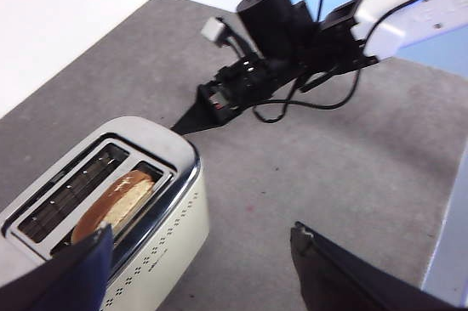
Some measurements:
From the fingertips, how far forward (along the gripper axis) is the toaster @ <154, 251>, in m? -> Ignoring sideways offset, the toaster @ <154, 251> is ahead of the fingertips along the gripper's axis by 0.239m.
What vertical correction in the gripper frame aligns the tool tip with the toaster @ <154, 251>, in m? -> In gripper coordinates, the vertical correction needed to align with the toaster @ <154, 251> is 0.168m down.
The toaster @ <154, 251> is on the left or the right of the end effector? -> In the photo, the toaster @ <154, 251> is found to the left of the gripper.
